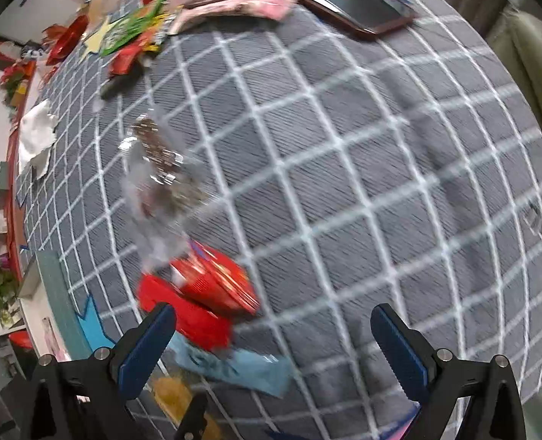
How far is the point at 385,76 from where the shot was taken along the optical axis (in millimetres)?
131

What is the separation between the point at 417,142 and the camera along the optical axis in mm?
128

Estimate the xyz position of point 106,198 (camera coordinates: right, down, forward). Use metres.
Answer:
(-0.165, -0.024, 0.193)

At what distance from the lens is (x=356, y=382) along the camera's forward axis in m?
0.132

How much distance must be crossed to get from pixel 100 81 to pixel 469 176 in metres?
0.415

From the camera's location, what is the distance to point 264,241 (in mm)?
151

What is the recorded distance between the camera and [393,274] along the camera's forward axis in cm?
13.0

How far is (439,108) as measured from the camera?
0.121 meters

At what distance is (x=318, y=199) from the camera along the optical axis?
0.469ft

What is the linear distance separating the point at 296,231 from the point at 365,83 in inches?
4.57

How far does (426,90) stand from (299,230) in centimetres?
14.1

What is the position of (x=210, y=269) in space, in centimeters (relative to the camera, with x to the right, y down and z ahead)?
(-4.1, 3.3, 15.4)

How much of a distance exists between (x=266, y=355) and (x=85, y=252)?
226mm

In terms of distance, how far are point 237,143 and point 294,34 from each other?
0.109 m

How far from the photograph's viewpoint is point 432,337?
119mm

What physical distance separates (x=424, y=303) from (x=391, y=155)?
3.90 inches

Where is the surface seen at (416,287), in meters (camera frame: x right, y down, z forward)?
(0.094, 0.042, 0.125)

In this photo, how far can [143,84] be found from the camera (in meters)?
0.186
